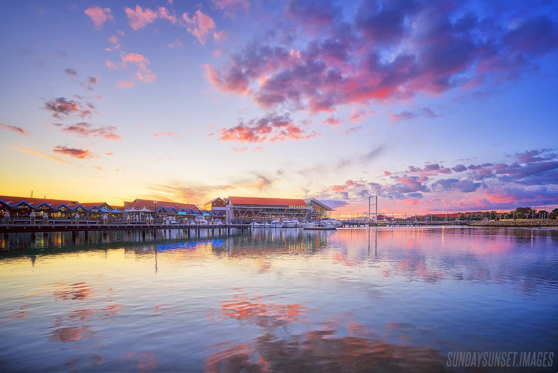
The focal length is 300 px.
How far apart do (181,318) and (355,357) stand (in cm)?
582

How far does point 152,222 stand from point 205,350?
226 ft

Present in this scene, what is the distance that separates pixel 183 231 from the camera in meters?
65.9

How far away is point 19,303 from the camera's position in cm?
1186

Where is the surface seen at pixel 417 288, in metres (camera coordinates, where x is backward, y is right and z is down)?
(-14.09, 6.56, 4.82)

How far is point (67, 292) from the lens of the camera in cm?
1355

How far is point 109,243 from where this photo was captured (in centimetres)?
3881

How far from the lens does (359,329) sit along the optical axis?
355 inches

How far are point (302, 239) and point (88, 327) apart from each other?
132 feet

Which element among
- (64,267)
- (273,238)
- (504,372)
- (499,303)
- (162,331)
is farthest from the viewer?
(273,238)

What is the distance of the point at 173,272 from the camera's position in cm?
1836

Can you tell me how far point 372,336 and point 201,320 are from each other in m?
5.37

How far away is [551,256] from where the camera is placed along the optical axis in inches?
1029

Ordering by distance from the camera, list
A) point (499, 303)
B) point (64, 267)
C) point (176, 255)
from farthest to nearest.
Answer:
point (176, 255), point (64, 267), point (499, 303)

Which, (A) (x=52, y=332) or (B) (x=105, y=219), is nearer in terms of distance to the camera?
(A) (x=52, y=332)

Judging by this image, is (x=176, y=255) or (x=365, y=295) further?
(x=176, y=255)

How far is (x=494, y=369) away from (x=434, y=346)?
4.41ft

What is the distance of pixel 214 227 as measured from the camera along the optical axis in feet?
234

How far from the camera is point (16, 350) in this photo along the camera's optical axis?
7.62 m

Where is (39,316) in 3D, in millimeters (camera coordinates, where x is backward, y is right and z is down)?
(-10281, -8246, 4464)

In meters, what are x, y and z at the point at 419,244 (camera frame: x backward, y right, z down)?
(-38.56, 18.18, 7.48)

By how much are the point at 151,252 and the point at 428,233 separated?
6388 cm

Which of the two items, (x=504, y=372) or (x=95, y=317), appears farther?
(x=95, y=317)
